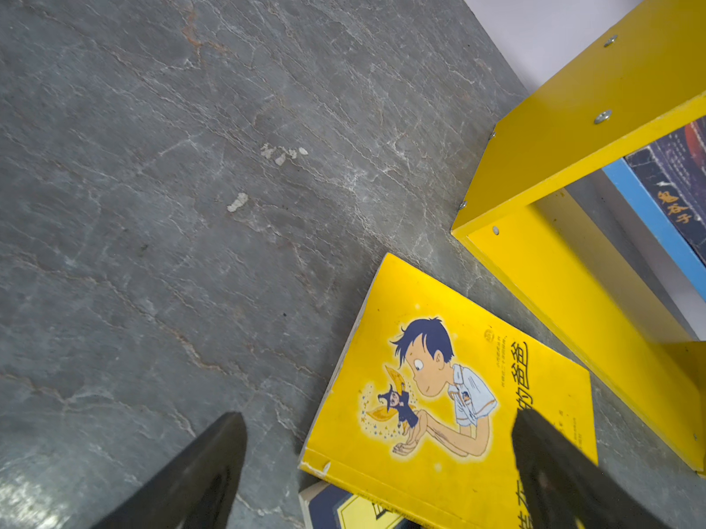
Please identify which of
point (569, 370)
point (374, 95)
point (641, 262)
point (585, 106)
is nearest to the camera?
point (585, 106)

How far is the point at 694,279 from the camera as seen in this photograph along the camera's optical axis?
7.96 inches

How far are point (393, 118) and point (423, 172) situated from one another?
6.1 centimetres

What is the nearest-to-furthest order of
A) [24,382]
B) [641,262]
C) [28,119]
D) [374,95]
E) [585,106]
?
[24,382]
[28,119]
[585,106]
[374,95]
[641,262]

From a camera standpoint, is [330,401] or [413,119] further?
[413,119]

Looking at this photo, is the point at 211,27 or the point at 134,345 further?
the point at 211,27

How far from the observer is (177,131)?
210mm

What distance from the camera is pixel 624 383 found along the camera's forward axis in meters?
0.345

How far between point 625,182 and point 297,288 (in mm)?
230

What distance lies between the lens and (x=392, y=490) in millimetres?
179

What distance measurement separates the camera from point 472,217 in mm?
276

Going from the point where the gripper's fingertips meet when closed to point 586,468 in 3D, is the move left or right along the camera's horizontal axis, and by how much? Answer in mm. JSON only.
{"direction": "right", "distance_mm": 48}

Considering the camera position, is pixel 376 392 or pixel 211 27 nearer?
pixel 376 392

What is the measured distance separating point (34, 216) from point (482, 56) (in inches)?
20.03

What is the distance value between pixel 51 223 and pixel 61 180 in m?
0.025

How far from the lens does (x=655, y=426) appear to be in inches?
14.15

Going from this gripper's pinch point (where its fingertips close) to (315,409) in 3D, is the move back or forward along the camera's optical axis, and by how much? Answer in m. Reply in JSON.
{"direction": "forward", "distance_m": 0.108}

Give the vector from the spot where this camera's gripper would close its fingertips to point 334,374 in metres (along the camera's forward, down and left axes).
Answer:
(0.103, 0.018, 0.017)

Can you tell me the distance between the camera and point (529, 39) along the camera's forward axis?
44.2 cm

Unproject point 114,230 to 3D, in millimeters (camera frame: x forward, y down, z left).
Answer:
(181, -18, 136)

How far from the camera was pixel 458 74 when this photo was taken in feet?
1.243

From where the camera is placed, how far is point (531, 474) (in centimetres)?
8.2

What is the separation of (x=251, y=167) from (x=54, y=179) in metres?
0.105

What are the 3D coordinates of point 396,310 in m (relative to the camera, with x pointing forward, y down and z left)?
(0.222, 0.032, -0.034)

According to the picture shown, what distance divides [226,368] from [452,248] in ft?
0.718

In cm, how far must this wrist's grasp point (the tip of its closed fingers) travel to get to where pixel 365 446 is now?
10.6

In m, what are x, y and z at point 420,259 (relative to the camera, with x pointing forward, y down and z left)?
(0.273, -0.005, -0.064)
